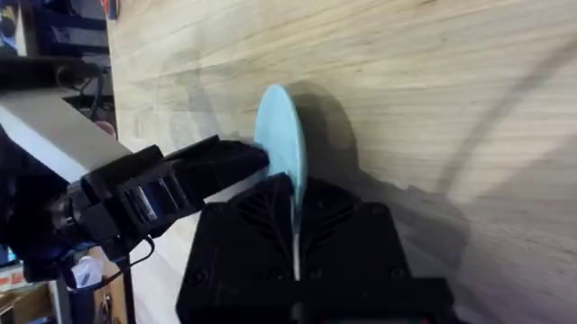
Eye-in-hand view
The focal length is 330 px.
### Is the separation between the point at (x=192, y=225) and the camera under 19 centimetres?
no

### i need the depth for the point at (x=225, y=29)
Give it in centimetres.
30.1 centimetres

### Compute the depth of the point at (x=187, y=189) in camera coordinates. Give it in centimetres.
22.4 centimetres

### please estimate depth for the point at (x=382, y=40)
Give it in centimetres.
18.0 centimetres

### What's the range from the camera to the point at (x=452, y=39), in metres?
0.152 metres

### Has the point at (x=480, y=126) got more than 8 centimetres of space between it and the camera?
yes

